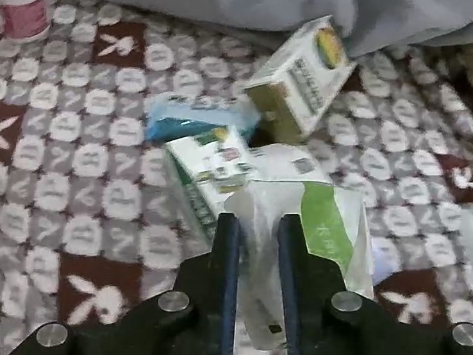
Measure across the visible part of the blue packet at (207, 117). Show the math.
Actual span ≈ 8.2 cm
Edges: (147, 117), (260, 117)
Span in pixels = 260 − 147 = 113 px
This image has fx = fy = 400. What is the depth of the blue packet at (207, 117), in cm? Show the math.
Distance = focal length × actual span ÷ span in pixels = 400 × 8.2 ÷ 113 = 29.0 cm
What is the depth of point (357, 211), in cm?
15.9
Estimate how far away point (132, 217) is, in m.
0.241
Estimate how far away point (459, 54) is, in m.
0.383
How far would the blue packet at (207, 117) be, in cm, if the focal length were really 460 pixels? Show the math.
Distance = focal length × actual span ÷ span in pixels = 460 × 8.2 ÷ 113 = 33.4 cm
